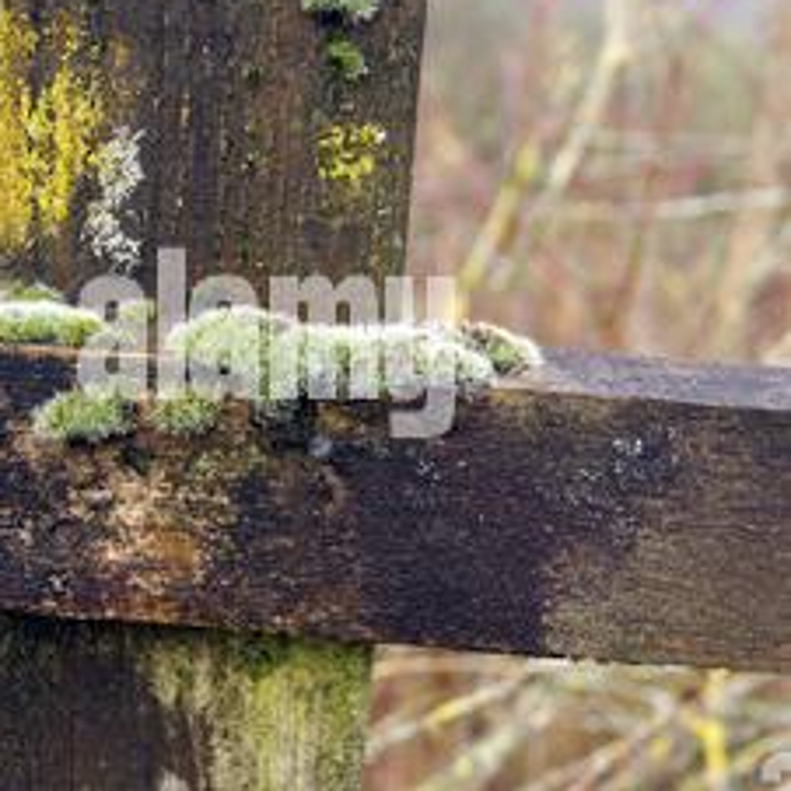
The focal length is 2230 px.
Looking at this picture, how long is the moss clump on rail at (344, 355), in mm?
95 mm
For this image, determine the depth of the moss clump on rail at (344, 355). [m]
0.576 m
